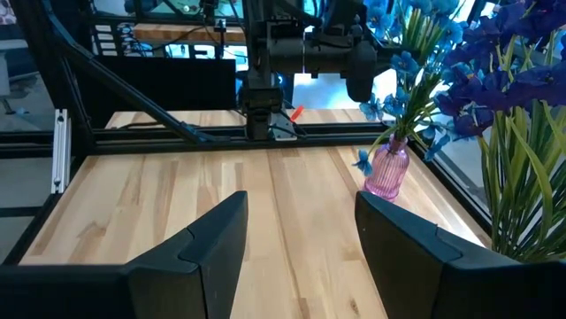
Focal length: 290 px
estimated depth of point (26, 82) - 1954 mm.
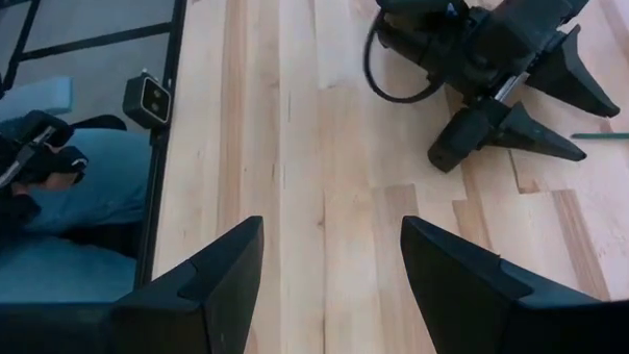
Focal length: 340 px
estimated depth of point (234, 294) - 73 mm.
